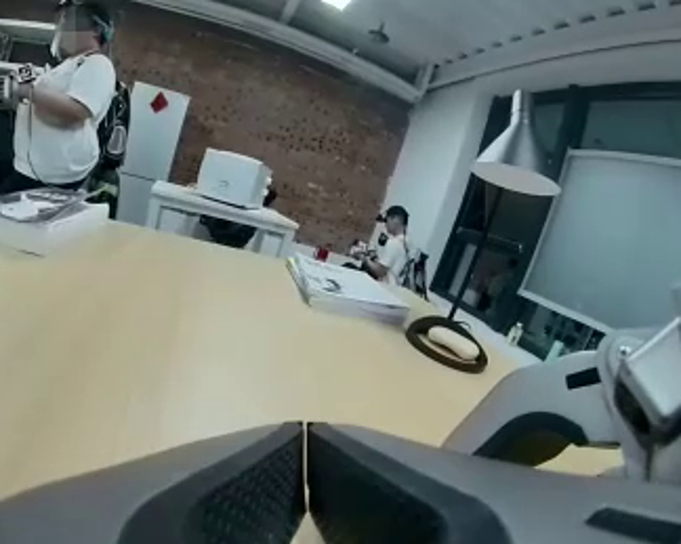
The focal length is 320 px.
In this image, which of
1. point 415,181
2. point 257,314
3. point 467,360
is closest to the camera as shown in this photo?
point 257,314

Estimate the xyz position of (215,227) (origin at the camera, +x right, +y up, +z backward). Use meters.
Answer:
(-1.125, 0.401, -2.702)

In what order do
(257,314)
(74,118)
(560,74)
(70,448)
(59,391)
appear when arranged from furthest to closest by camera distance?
1. (560,74)
2. (74,118)
3. (257,314)
4. (59,391)
5. (70,448)

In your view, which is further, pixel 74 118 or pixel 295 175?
pixel 295 175

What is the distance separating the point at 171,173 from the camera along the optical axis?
318.6cm

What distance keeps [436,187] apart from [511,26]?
5.691 feet

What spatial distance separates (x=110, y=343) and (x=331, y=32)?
4.144 meters

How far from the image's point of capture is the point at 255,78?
3.192 metres

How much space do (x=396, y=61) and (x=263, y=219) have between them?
130.26 inches

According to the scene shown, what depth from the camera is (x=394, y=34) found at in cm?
299.2

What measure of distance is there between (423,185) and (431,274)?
1.014 m

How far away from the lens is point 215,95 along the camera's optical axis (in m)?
3.096

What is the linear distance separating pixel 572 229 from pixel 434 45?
7.749 ft

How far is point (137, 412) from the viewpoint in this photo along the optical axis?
190mm

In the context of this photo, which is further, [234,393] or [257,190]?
[257,190]

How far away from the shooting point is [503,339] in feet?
8.295

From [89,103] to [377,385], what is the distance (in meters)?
1.509

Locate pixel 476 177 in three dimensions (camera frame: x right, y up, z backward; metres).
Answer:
(1.455, 0.997, -3.223)

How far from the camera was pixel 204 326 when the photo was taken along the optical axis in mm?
341

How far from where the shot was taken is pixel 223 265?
22.90 inches

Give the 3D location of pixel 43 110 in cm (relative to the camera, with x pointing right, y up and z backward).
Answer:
(-120.4, 67.5, -88.5)

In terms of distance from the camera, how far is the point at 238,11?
2537 millimetres

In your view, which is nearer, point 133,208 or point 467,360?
point 467,360
